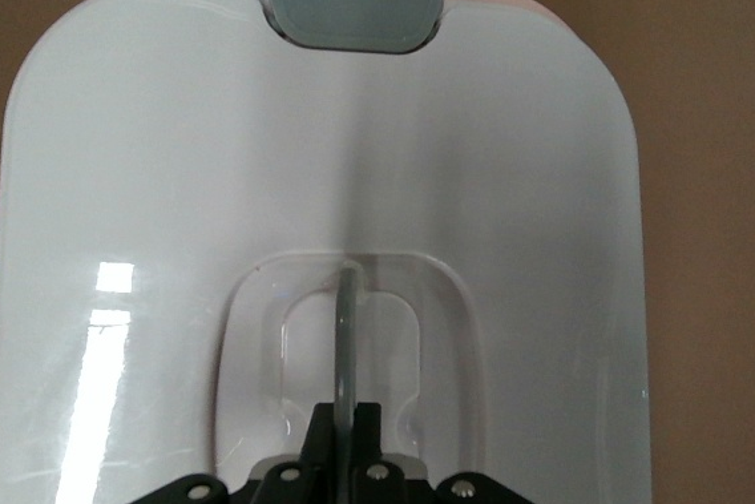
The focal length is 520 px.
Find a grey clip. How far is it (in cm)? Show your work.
Pixel: (324, 8)
Opposite edges: (270, 4), (438, 18)
Size in the image = √((438 − 270)² + (18 − 4)²) = 169 px
Actual size ≈ 6.2 cm
Distance = focal length × actual size ÷ size in the image = 520 × 6.2 ÷ 169 = 19.1 cm
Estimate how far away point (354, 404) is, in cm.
15.1
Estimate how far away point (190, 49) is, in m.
0.183
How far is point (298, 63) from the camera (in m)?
0.188
